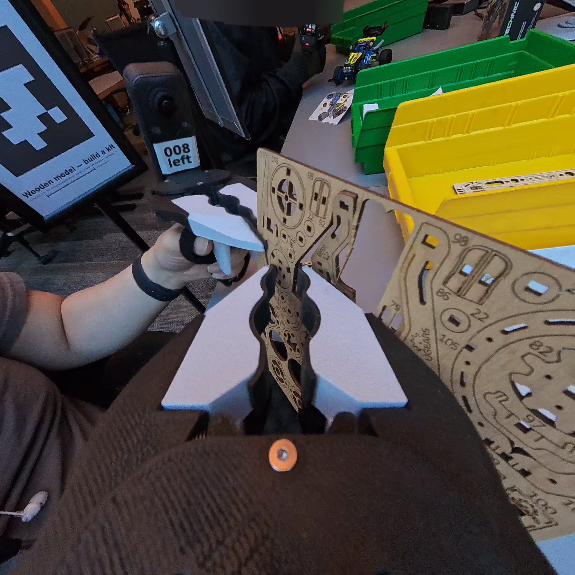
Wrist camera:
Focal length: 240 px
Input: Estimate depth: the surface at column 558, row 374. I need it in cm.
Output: 6.7
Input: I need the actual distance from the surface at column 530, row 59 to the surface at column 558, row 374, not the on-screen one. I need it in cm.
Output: 61.3
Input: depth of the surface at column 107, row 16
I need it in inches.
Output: 153.1
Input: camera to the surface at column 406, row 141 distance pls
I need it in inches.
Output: 13.4
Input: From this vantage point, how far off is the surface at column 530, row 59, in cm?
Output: 39.8
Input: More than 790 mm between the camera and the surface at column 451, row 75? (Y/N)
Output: N
